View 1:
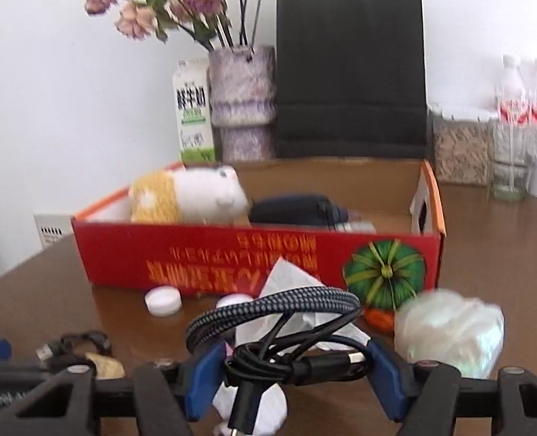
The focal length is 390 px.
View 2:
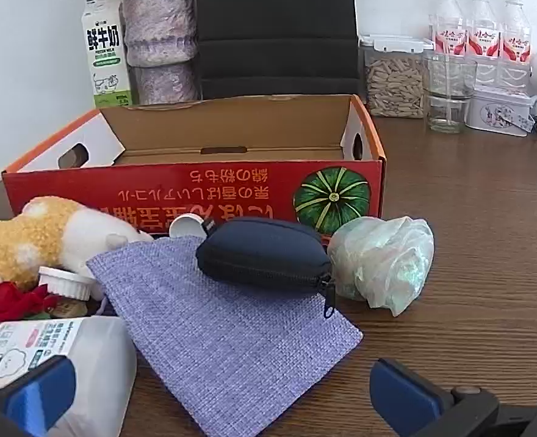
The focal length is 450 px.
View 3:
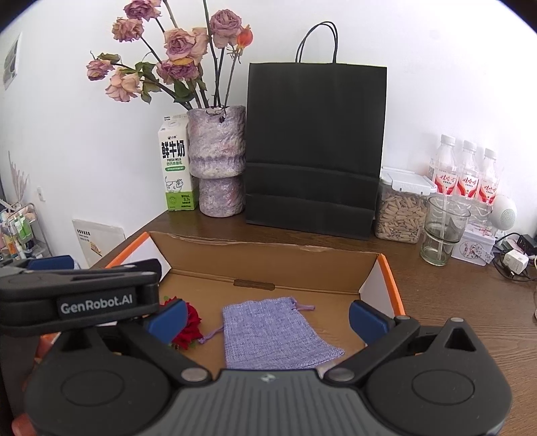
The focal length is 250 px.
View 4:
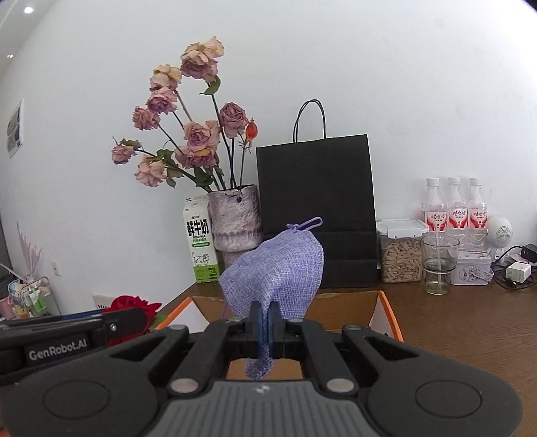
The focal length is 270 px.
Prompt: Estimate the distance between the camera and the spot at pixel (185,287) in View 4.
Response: Around 86.3 centimetres.

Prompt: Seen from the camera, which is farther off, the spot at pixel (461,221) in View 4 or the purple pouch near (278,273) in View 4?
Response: The spot at pixel (461,221) in View 4 is further.

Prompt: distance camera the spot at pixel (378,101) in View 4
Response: About 56.9 centimetres.

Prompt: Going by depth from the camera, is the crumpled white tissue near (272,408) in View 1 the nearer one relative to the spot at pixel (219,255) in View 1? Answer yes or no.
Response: yes

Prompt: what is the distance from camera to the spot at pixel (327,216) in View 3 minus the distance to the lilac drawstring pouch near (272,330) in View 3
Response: That's about 20.4 centimetres.

